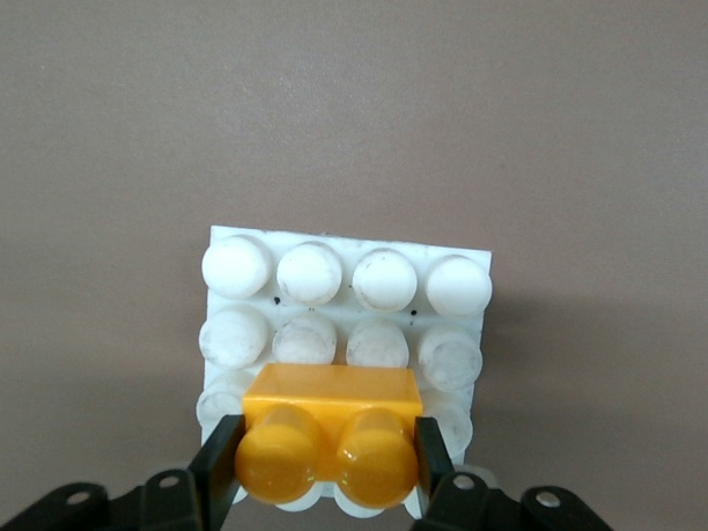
Point <344, 6> lies at roughly 0.191 m from the camera.
The segment joining point <388, 340> and point <26, 230> has a length of 0.174 m.
Along the camera's viewing axis, point <361, 30> is 0.192 m out.
Seen from the camera, point <206, 251> lies at a depth of 0.187 m.
From where the picture was taken, point <26, 230> is about 0.207 m away.
Point <388, 340> has a depth from the camera of 0.189 m.
Taking depth into account, point <344, 6> and point <361, 30> are 0.012 m apart.
